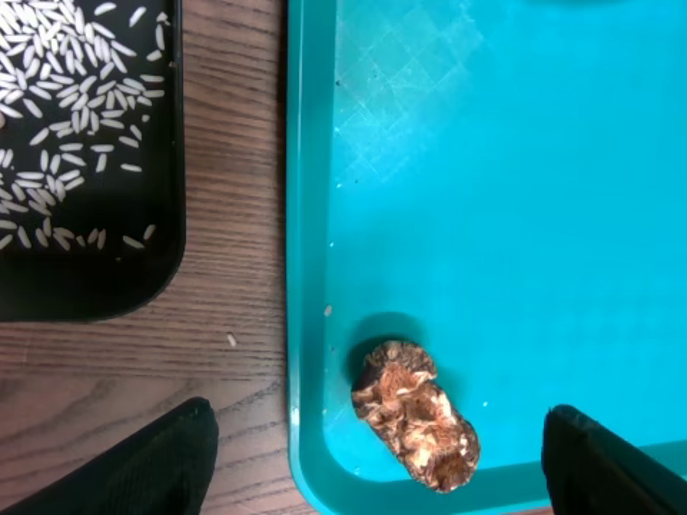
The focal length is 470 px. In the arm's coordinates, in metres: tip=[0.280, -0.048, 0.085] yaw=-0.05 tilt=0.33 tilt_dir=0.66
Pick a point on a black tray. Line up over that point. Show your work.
Black tray: at (35, 285)
Spot straight below the gripper: (320, 292)
Error right in the picture ~ -0.091 m
Error up in the picture ~ 0.012 m
Picture right, in the arm's axes = (cos(yaw), sin(yaw)) = (cos(-0.05), sin(-0.05)) = (0.999, -0.050)
Picture up, in the arm's axes = (-sin(yaw), cos(yaw)) = (0.050, 0.999)
Move = error right * picture right + error up * picture up = -0.091 * (0.999, -0.050) + 0.012 * (0.050, 0.999) = (-0.090, 0.017) m
New position = tip + move = (0.280, -0.048) + (-0.090, 0.017) = (0.190, -0.031) m
Distance to move = sqrt((-0.090)**2 + 0.017**2) = 0.092 m
Lined up to begin with (within 0.02 m)? 0.092 >= 0.02, so no
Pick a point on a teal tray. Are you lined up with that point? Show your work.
Teal tray: at (563, 156)
Spot straight below the gripper: (320, 292)
Error right in the picture ~ 0.104 m
Error up in the picture ~ 0.052 m
Picture right, in the arm's axes = (cos(yaw), sin(yaw)) = (cos(-0.05), sin(-0.05)) = (0.999, -0.050)
Picture up, in the arm's axes = (-sin(yaw), cos(yaw)) = (0.050, 0.999)
Move = error right * picture right + error up * picture up = 0.104 * (0.999, -0.050) + 0.052 * (0.050, 0.999) = (0.106, 0.047) m
New position = tip + move = (0.280, -0.048) + (0.106, 0.047) = (0.386, -0.001) m
Distance to move = sqrt(0.106**2 + 0.047**2) = 0.116 m
Lined up (within 0.02 m)? 0.116 >= 0.02, so no
